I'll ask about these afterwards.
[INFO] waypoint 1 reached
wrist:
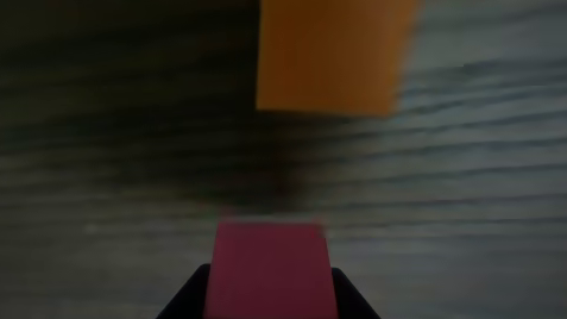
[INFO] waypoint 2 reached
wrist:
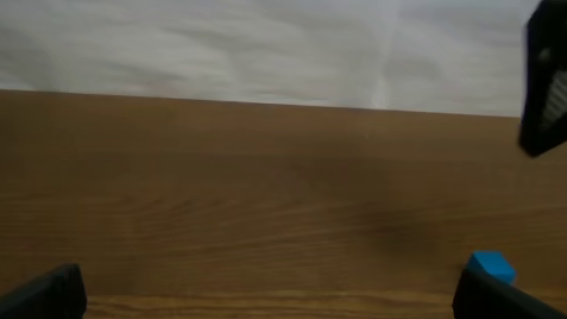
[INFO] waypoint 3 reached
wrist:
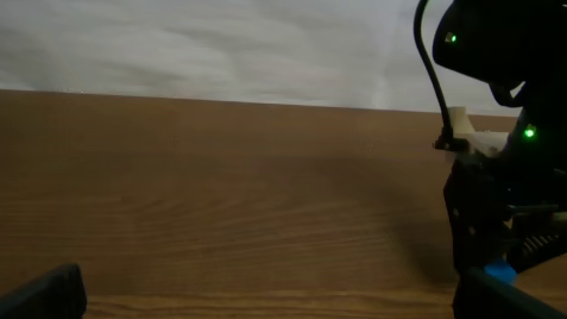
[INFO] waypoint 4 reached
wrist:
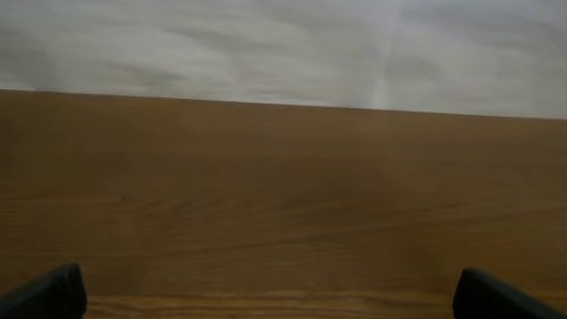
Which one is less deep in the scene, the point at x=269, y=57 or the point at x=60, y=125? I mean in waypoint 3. The point at x=60, y=125.
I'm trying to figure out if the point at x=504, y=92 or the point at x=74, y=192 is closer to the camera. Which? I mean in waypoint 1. The point at x=504, y=92.
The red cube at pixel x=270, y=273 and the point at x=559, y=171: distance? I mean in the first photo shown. 8.9cm.
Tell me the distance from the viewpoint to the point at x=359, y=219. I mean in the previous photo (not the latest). 41.0cm.
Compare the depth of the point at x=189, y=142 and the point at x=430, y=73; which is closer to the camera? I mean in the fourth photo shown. The point at x=189, y=142.
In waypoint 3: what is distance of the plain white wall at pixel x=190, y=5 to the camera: 54.2cm.
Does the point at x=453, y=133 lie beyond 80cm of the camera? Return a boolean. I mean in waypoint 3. False
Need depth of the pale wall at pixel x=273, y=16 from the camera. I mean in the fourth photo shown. 56.8cm.
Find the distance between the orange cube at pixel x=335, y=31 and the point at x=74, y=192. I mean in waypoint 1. 10.0cm.
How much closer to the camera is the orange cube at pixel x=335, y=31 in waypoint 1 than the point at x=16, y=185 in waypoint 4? 31.5cm.
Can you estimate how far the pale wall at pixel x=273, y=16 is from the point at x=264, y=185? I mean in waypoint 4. 27.5cm.
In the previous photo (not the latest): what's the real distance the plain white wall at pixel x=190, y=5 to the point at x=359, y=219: 37.9cm.
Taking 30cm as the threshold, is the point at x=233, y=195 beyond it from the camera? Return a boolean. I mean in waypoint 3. True
